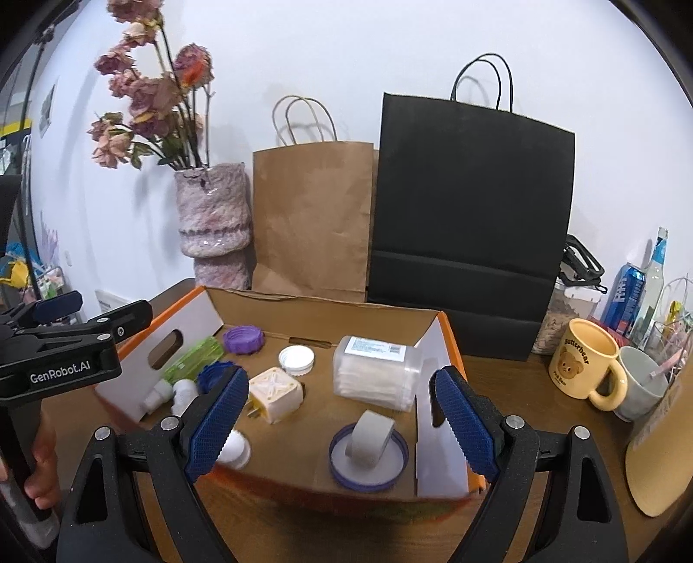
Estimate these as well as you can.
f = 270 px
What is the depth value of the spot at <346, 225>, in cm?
36.0 cm.
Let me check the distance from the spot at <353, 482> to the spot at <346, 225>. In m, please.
0.307 m.
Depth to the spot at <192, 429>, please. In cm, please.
6.3 cm.
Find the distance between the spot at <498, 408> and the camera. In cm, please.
24.5 cm.
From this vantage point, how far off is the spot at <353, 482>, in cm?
17.1 cm.
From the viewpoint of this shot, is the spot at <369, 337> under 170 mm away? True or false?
False.
